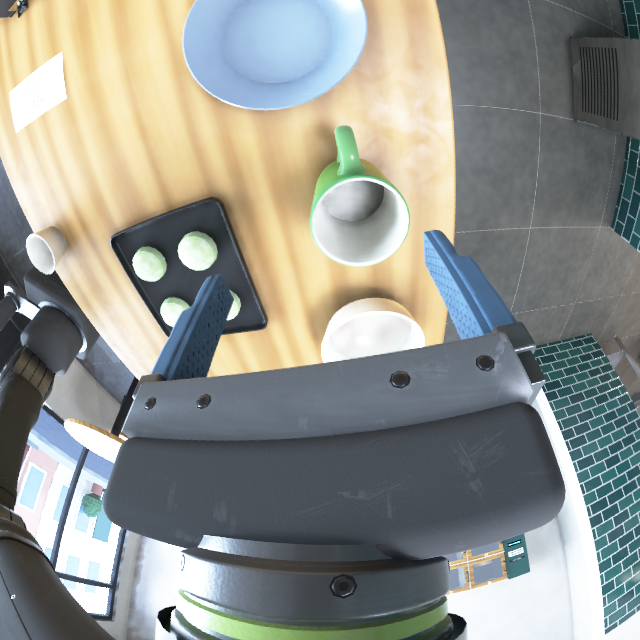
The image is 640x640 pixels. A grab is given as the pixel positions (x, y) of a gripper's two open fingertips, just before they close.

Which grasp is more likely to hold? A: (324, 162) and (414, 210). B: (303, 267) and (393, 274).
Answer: A

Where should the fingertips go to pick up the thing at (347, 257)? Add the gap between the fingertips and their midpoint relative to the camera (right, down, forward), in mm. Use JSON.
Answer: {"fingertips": [[308, 188], [392, 179]], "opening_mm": 90, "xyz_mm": [33, -144, 280]}

